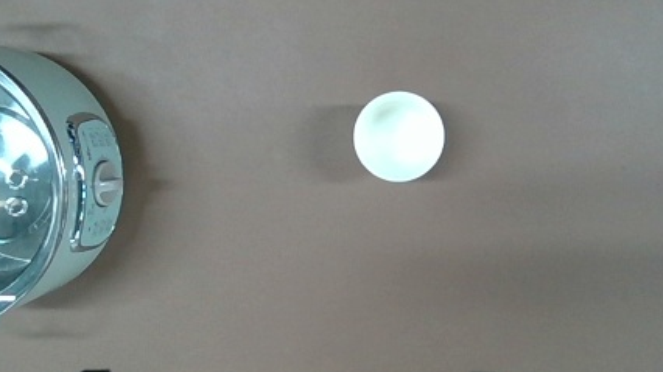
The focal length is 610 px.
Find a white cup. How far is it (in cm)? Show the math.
Pixel: (397, 128)
Opposite edges: (354, 136), (444, 136)
Span in the image = 444 - 354 = 90 px
True span ≈ 8.1 cm
Depth = focal length × true span / span in the image = 610 × 8.1 / 90 = 54.9 cm
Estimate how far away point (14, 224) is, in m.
0.544
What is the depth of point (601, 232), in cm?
59.9
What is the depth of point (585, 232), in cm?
60.0
